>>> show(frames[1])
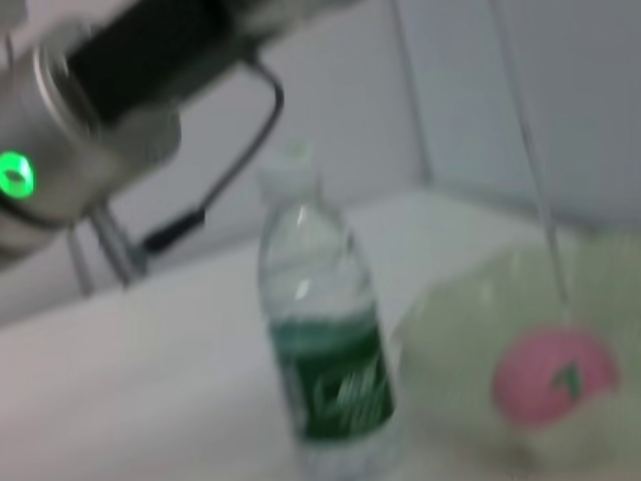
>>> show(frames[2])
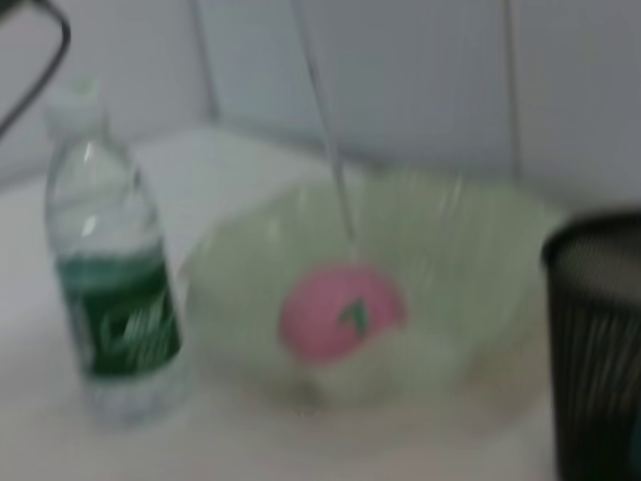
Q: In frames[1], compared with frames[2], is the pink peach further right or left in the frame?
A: right
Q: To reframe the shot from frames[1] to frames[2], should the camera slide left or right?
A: right
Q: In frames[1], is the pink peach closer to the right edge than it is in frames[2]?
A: yes
